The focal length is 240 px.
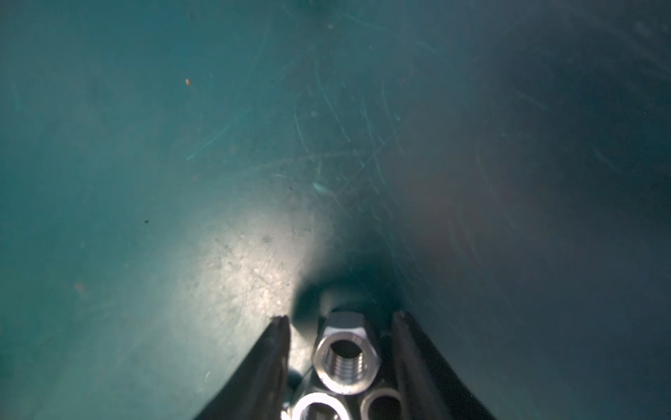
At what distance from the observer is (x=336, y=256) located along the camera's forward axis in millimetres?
100

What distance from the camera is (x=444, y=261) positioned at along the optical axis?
0.312ft

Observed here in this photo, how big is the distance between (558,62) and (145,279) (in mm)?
193

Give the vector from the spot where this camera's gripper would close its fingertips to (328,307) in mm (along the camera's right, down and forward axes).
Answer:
(-3, -10, 7)

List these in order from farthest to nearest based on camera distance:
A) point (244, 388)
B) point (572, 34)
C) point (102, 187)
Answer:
point (102, 187) > point (572, 34) > point (244, 388)

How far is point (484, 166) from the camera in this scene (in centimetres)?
9.2

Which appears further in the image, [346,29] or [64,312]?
[64,312]

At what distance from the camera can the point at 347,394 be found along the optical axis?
0.298 feet

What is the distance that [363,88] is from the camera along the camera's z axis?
0.313ft

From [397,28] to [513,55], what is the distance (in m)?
0.044

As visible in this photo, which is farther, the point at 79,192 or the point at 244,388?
the point at 79,192

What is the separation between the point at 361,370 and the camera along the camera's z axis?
0.092 m

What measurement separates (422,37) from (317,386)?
5.32 inches

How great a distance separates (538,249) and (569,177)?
0.090ft

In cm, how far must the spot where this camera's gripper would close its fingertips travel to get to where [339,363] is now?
1.0

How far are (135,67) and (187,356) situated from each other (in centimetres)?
12.7

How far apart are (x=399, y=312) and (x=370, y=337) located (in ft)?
0.050

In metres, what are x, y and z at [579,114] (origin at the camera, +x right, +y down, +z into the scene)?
(0.091, -0.031, 0.087)

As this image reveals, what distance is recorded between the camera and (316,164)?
99 millimetres

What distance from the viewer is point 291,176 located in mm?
101

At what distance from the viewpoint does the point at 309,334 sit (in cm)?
10.3

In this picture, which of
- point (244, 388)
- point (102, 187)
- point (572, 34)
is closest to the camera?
point (244, 388)

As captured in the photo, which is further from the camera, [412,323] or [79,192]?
[79,192]

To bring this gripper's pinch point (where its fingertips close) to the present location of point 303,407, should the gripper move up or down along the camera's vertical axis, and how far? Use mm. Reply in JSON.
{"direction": "down", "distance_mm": 24}

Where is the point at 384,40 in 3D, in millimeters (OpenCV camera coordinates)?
(20, -61, 93)

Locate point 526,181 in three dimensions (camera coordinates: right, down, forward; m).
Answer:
(0.074, -0.009, 0.090)

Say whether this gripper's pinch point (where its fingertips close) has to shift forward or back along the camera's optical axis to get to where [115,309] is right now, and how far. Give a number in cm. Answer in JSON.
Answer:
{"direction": "forward", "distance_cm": 1.9}
